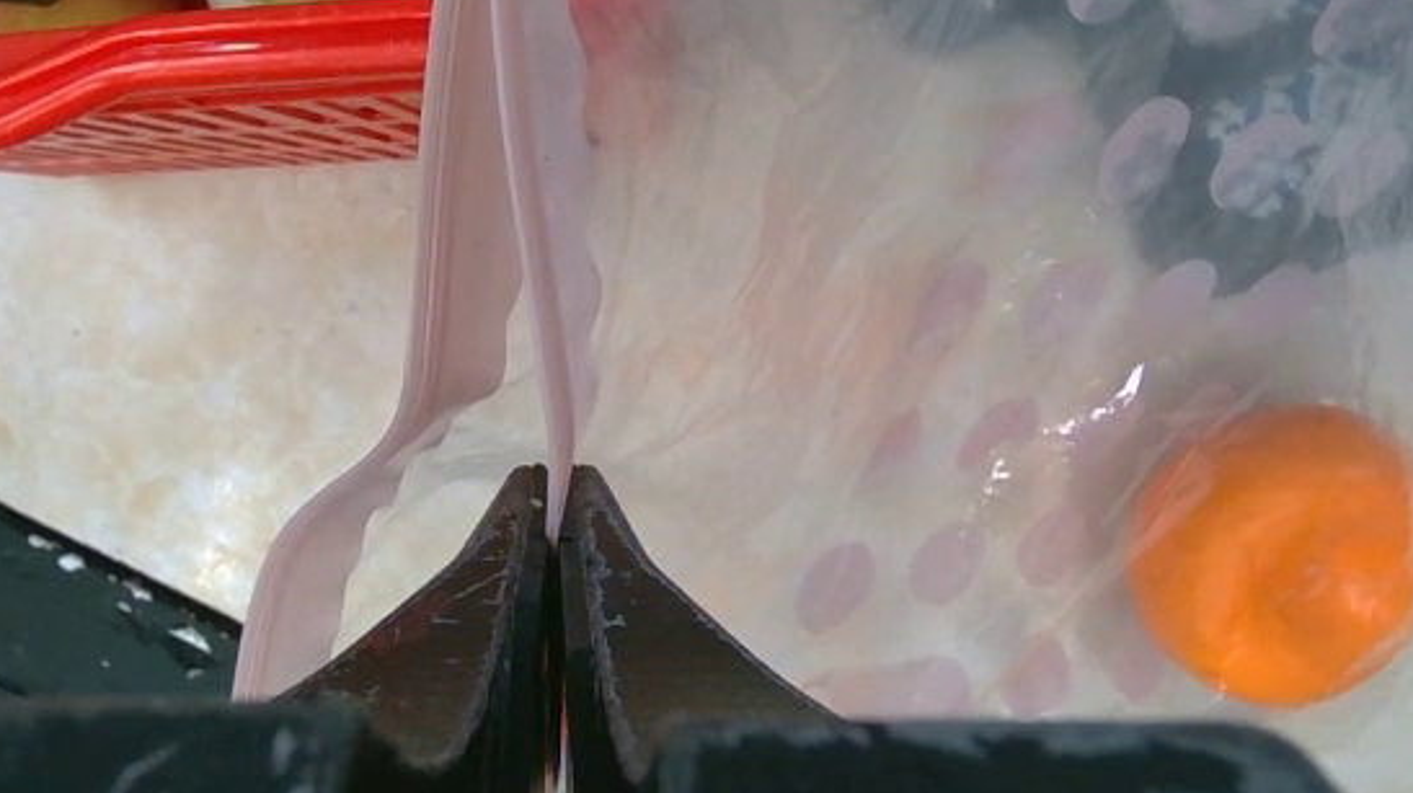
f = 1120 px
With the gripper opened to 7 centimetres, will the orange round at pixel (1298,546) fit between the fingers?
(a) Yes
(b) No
b
